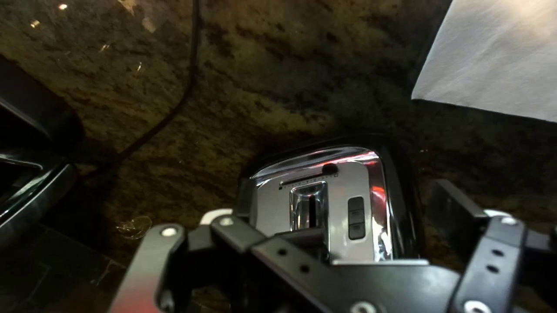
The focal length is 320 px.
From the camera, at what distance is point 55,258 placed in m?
0.460

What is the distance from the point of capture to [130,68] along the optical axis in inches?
11.39

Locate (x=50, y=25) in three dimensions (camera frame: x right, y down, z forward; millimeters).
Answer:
(-193, -111, 268)

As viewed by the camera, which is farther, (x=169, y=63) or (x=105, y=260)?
(x=105, y=260)

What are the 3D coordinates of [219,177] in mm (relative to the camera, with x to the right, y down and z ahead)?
(-72, 23, 375)

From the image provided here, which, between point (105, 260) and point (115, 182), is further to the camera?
point (105, 260)

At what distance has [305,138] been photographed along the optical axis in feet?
1.078

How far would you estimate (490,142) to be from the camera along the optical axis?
0.315 meters

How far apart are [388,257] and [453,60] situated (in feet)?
0.548

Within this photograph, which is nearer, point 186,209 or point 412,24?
point 412,24

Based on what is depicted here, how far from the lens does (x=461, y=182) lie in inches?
13.93

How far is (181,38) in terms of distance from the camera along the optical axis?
0.268 metres

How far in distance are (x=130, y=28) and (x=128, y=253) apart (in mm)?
367

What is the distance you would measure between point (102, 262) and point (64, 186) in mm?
281

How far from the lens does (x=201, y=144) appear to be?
344mm

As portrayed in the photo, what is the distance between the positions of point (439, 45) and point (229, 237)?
0.768ft

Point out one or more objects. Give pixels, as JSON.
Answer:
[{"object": "lever", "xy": [311, 239]}]

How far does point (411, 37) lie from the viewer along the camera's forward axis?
0.254m
